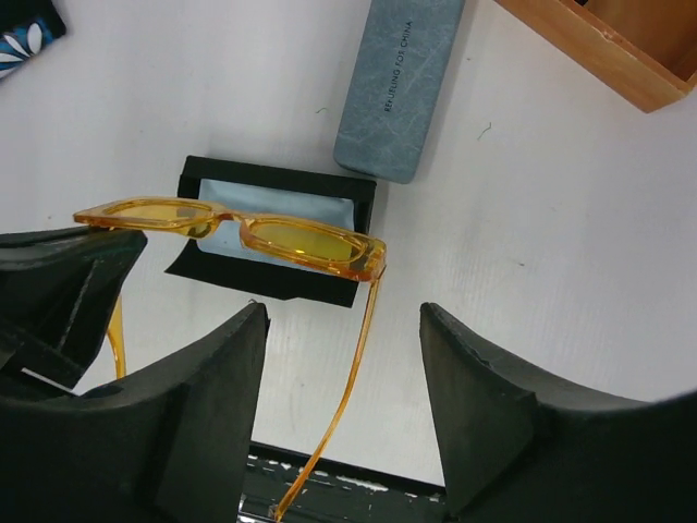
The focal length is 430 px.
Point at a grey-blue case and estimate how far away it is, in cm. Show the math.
Location: (410, 33)
Endpoints: (354, 70), (438, 93)
Apparent size = √((438 − 354)² + (93 − 70)²) = 87 px
Real size ≈ 6.5 cm
Distance = focal length × real size / apparent size = 430 × 6.5 / 87 = 32.1 cm
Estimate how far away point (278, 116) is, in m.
0.365
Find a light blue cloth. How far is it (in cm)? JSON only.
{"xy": [334, 211], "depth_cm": 35.8}
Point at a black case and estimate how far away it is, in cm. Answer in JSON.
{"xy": [269, 280], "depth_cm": 35.3}
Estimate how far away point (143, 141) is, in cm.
38.5
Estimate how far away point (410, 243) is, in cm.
35.9
